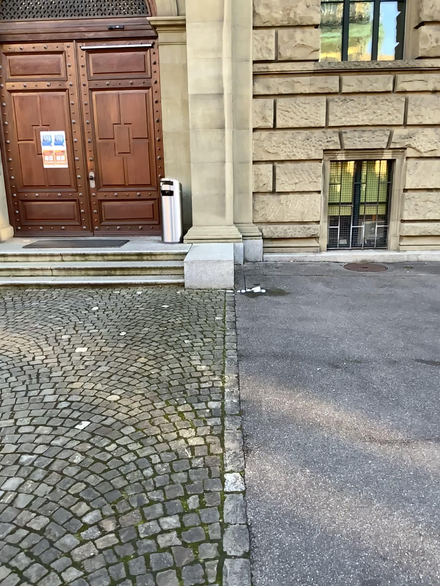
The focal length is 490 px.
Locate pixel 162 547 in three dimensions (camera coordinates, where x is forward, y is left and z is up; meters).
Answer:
(2.15, 0.25, -1.15)

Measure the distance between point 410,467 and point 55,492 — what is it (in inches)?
74.9

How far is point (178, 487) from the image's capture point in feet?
8.29

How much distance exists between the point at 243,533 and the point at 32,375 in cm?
236

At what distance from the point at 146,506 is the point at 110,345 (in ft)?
7.41

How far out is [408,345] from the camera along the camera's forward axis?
14.4 ft

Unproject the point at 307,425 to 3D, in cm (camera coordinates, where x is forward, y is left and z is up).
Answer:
(309, -56, -89)

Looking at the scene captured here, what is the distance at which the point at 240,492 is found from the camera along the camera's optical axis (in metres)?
2.49

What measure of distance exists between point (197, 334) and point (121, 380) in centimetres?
110

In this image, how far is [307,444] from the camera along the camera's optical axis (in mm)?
2889

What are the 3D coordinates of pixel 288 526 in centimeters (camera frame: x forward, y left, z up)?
(225, -32, -111)

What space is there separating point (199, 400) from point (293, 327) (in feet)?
5.72

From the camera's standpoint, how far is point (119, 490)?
8.25 feet

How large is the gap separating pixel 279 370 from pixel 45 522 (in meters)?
2.12

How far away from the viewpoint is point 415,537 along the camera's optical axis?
7.11 feet

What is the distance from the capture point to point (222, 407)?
11.0 feet

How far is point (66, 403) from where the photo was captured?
345 centimetres

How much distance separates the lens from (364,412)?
3.26 m
